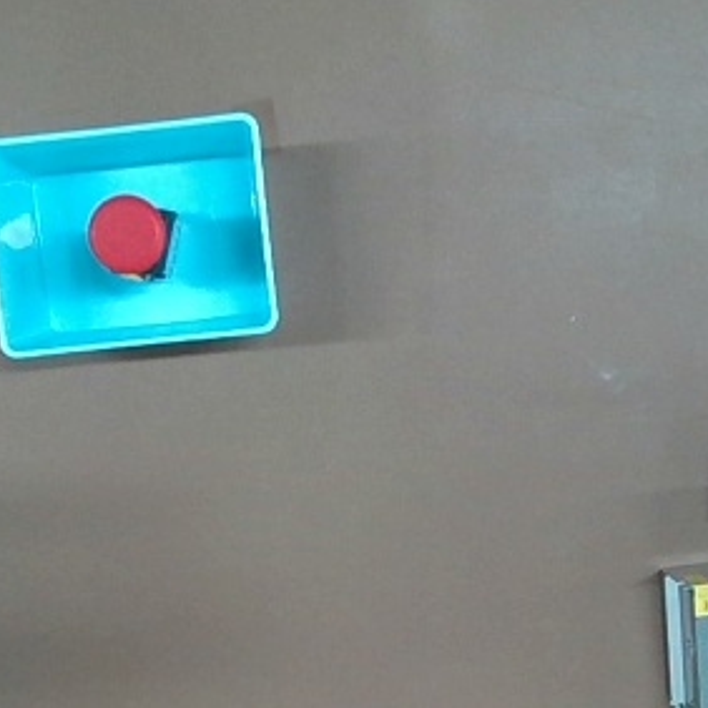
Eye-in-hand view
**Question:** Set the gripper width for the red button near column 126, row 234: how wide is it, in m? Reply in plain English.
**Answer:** The red button near column 126, row 234 is approximately 0.040 m in width.

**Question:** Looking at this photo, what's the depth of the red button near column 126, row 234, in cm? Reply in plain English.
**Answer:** Looking through the camera, the red button near column 126, row 234 is about 48.7 cm away.

